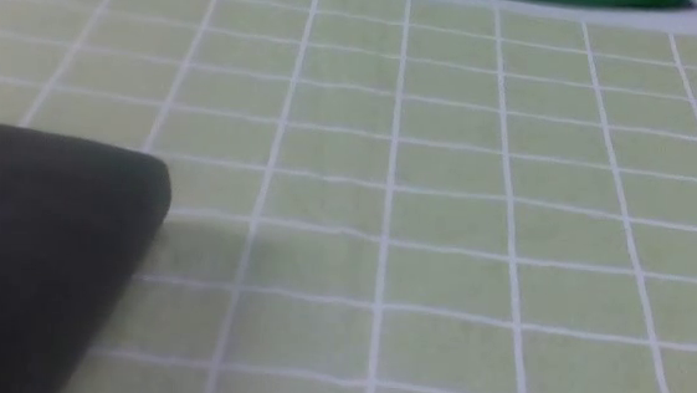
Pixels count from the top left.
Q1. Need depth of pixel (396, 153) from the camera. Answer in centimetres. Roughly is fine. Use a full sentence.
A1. From the viewpoint of this photo, pixel (396, 153) is 47 centimeters away.

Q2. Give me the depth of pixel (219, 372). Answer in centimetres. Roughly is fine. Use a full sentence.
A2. Pixel (219, 372) sits 35 centimeters from the camera.

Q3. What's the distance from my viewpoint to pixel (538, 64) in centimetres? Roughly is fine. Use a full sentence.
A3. The camera's distance to pixel (538, 64) comes out to 56 centimeters.

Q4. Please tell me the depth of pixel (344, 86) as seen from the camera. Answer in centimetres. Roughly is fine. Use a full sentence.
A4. Pixel (344, 86) has a depth from the camera of 52 centimeters.

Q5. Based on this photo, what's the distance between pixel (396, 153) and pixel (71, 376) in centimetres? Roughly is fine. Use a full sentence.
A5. The 3D distance between pixel (396, 153) and pixel (71, 376) comes to 18 centimeters.

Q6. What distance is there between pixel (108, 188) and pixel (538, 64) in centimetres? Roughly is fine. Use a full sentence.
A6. The actual distance between pixel (108, 188) and pixel (538, 64) is close to 26 centimeters.

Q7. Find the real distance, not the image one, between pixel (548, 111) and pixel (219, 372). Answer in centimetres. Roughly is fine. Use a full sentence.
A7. The Euclidean distance from pixel (548, 111) to pixel (219, 372) measures 23 centimeters.

